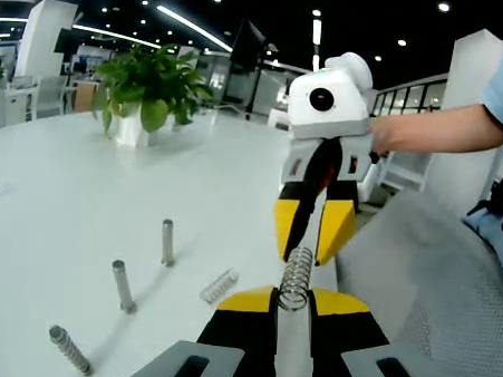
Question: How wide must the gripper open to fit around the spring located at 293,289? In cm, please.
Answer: 1.5 centimeters

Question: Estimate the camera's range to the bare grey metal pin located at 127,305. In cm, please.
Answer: 15.8 centimeters

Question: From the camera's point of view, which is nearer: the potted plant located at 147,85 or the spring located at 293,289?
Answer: the spring

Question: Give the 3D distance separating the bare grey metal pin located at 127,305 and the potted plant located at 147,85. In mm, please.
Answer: 508 millimeters

